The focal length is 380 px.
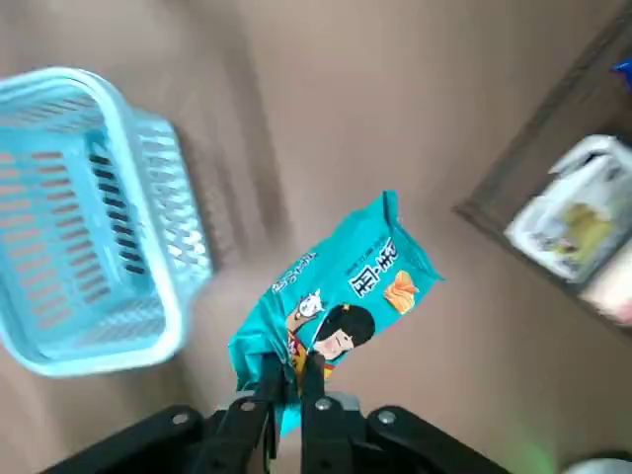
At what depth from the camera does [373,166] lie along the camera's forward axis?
519 mm

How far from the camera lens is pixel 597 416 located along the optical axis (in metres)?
0.561

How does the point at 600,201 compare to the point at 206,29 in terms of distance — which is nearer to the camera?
the point at 600,201

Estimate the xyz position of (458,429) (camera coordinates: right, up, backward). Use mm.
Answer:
(223, -300, -598)

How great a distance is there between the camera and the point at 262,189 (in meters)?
0.546

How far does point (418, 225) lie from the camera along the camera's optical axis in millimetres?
531

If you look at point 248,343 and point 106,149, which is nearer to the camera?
point 248,343

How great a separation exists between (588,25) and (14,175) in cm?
70.4

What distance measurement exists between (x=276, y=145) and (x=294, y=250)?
0.151 metres

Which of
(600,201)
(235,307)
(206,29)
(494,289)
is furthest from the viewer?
(235,307)

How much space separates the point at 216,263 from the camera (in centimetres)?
57.9

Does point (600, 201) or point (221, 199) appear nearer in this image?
point (600, 201)

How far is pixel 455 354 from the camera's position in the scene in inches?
22.39

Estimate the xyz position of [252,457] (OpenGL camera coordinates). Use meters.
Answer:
(-0.015, -0.052, -0.089)

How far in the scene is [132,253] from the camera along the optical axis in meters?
0.573

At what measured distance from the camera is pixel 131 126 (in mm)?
359

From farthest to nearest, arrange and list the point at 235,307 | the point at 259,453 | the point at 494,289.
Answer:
the point at 235,307
the point at 494,289
the point at 259,453

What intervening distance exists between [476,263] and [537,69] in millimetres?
256

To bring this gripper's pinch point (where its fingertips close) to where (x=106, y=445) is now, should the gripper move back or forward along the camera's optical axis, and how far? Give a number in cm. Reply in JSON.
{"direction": "back", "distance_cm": 6.4}

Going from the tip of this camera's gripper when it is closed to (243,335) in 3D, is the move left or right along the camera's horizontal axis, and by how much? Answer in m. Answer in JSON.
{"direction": "left", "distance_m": 0.021}

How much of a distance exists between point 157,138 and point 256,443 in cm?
44.0

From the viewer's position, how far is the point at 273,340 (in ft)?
0.482

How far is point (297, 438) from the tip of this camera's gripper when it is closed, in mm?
562

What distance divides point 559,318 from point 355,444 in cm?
55.7

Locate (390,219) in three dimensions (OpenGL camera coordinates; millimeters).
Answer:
(30, 8, -157)

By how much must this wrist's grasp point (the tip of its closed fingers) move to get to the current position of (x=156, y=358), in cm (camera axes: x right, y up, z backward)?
(-15.8, -7.0, -23.8)

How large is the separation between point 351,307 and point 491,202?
16.90 inches
